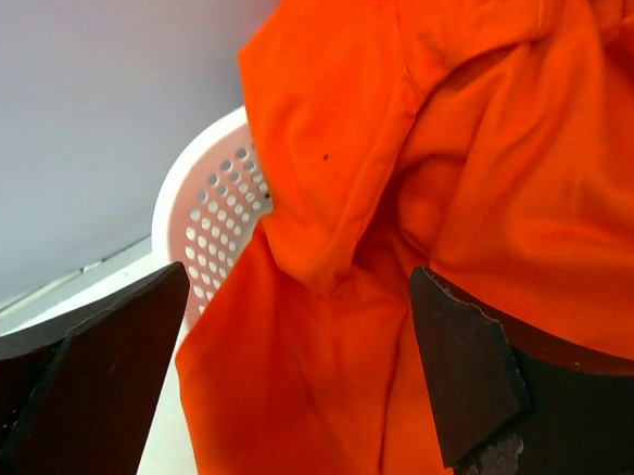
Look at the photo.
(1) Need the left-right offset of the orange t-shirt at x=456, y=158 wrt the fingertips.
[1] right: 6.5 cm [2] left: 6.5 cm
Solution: [1]
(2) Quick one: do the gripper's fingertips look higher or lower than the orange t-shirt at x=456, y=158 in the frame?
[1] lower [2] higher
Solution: [1]
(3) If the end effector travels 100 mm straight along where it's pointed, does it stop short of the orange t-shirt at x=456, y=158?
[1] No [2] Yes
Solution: [1]
